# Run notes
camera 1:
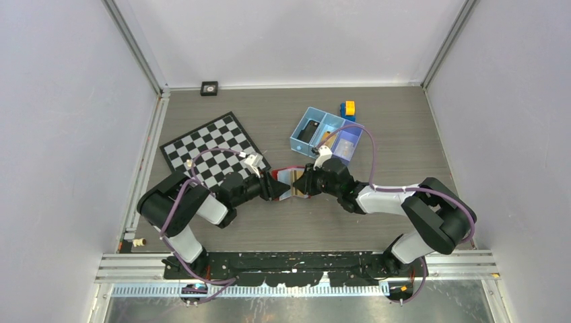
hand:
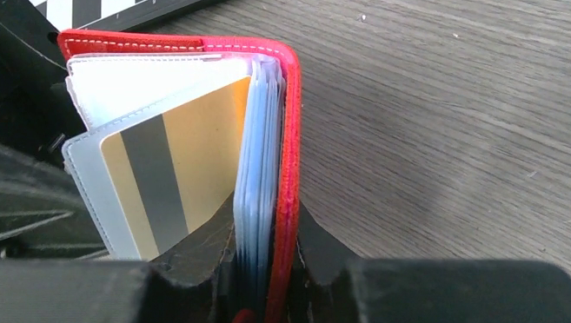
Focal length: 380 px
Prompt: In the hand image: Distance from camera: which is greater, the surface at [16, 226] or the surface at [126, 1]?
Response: the surface at [126, 1]

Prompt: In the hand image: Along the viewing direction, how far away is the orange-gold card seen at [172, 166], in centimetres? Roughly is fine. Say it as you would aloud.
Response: twelve centimetres

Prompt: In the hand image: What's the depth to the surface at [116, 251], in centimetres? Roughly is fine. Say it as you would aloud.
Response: twelve centimetres

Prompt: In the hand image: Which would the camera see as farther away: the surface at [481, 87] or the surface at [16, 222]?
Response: the surface at [481, 87]

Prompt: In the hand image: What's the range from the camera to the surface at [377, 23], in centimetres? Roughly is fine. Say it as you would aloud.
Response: eighteen centimetres

